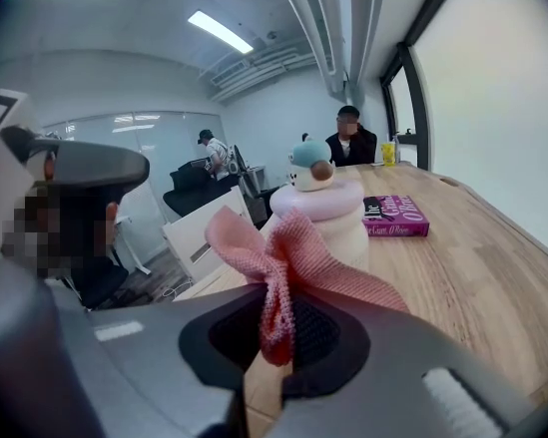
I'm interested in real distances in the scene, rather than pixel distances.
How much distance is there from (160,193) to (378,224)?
2895 mm

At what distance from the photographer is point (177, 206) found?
0.88 m

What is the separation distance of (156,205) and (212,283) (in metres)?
2.62

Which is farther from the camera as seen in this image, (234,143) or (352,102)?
(234,143)

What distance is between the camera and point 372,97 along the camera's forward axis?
1374 millimetres

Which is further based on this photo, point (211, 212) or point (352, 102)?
point (352, 102)

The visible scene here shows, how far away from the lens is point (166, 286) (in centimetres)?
135.2

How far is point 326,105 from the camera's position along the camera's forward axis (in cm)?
244.6

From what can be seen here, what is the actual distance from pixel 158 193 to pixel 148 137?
3.175 feet

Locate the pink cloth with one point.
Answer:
(277, 256)

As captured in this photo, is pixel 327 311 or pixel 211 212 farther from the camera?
pixel 211 212

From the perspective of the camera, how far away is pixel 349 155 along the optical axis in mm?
1107

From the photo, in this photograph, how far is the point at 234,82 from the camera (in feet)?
8.15

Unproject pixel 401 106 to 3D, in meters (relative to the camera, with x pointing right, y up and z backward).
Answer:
(1.423, 1.238, -1.076)

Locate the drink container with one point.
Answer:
(319, 211)

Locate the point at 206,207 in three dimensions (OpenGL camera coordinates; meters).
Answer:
(-0.215, 0.036, -0.453)

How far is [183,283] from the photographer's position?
4.468ft

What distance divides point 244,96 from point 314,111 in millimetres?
1806

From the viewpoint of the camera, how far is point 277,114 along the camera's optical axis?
2913mm
